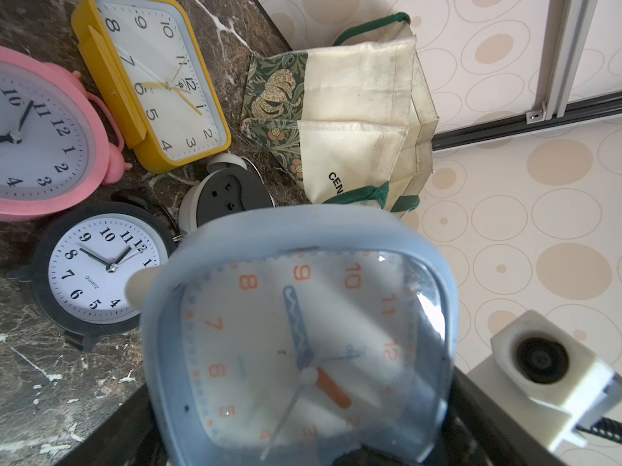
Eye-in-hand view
* **front-most of the point at <496, 107>, the point at <35, 255>:** The point at <35, 255>.
* **camera range to the point at <495, 409>:** 7.3 centimeters.
* **the point at <598, 394> z distance from camera:** 11.7 centimeters.
* **distance camera to the point at <126, 78>:** 22.4 centimeters.
* **distance camera to the point at <149, 93>:** 25.1 centimeters.
* **sensor-to-point at <15, 440> distance:** 18.9 centimeters.
* **d(the point at <496, 107>, the point at <598, 394>):** 67.3 centimeters.
